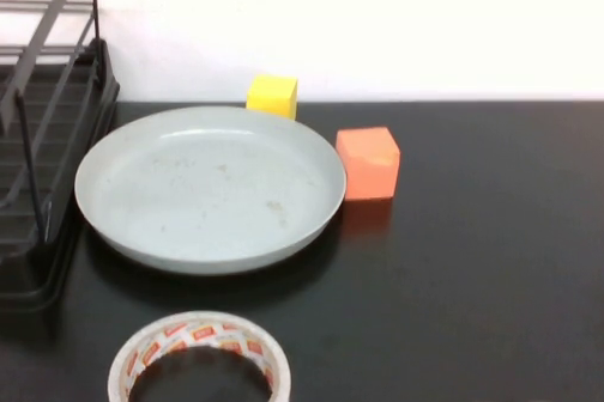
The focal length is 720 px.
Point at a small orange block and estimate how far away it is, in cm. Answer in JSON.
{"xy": [369, 153], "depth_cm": 50.7}
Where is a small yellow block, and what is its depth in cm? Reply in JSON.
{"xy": [271, 93], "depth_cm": 57.6}
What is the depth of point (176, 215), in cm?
50.5
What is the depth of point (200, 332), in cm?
40.8
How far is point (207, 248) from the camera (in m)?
0.479
